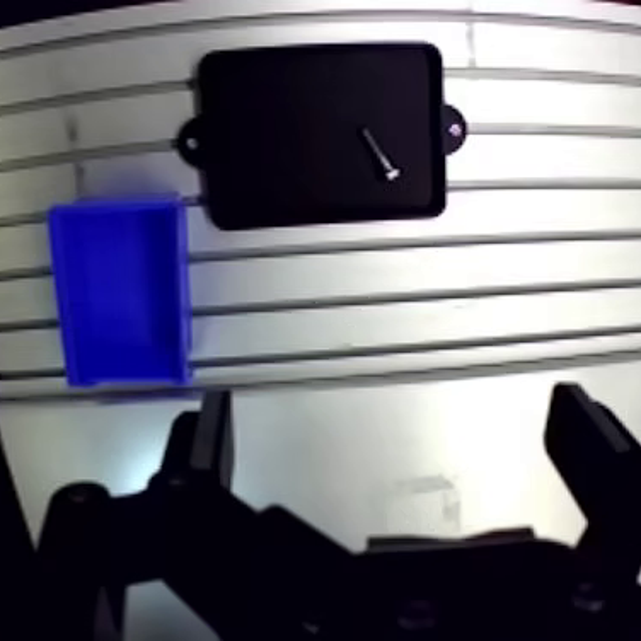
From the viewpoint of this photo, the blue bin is 57.0 centimeters away.
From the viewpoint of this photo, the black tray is 52.4 centimeters away.
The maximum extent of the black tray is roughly 24.4 centimeters.
